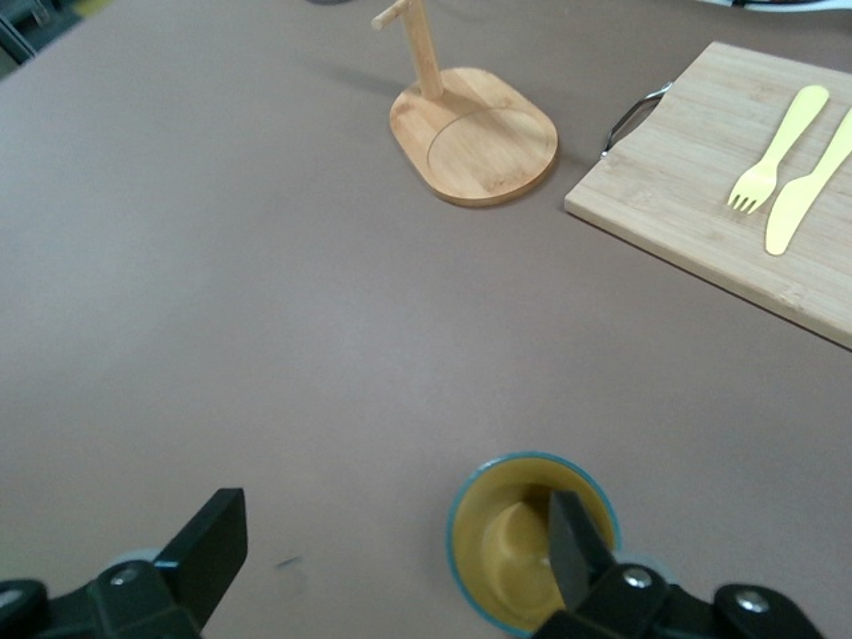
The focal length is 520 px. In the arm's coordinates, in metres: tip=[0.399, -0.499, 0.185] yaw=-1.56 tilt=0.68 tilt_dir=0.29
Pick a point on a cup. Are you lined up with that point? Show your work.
Cup: at (498, 542)
Where the gripper would land if it went straight down: (458, 563)
Gap right in the picture ≈ 0.018 m
Gap up in the picture ≈ 0.013 m
Picture right, in the arm's axes = (cos(yaw), sin(yaw)) = (cos(-1.56), sin(-1.56)) = (0.011, -1.000)
Picture up, in the arm's axes = (-sin(yaw), cos(yaw)) = (1.000, 0.011)
Move = gap right * picture right + gap up * picture up = 0.018 * (0.011, -1.000) + 0.013 * (1.000, 0.011) = (0.013, -0.018) m
New position = tip + move = (0.399, -0.499) + (0.013, -0.018) = (0.412, -0.517) m
Distance to move = sqrt(0.013^2 + (-0.018)^2) = 0.022 m
Lined up (within 0.02 m)? 0.022 >= 0.02, so no
